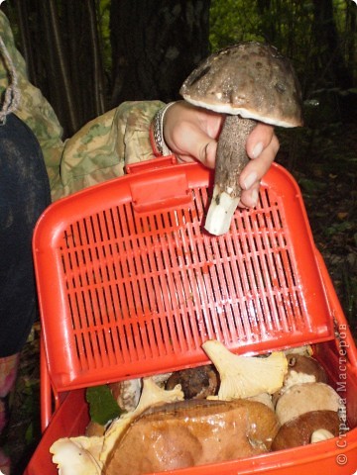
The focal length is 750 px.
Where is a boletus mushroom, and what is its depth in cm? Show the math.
Position in the image: (243, 107)
Opposite edges: (215, 234), (255, 42)
Size in the image = √((255 − 215)² + (234 − 42)²) = 196 px
Real size ≈ 16.3 cm
Depth = focal length × real size ÷ size in the image = 750 × 16.3 ÷ 196 = 62.4 cm
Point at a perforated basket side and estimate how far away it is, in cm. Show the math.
Position in the image: (171, 277)
Opposite edges: (40, 292), (313, 262)
Size in the image = √((313 − 40)² + (292 − 262)²) = 275 px
Real size ≈ 27.1 cm
Depth = focal length × real size ÷ size in the image = 750 × 27.1 ÷ 275 = 73.9 cm
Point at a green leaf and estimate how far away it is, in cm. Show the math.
Position in the image: (102, 405)
Opposite edges: (94, 387), (108, 421)
Size in the image = √((108 − 94)² + (421 − 387)²) = 37 px
Real size ≈ 3.6 cm
Depth = focal length × real size ÷ size in the image = 750 × 3.6 ÷ 37 = 73.0 cm
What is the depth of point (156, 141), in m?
0.823
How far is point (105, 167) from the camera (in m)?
0.873
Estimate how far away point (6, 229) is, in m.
0.769
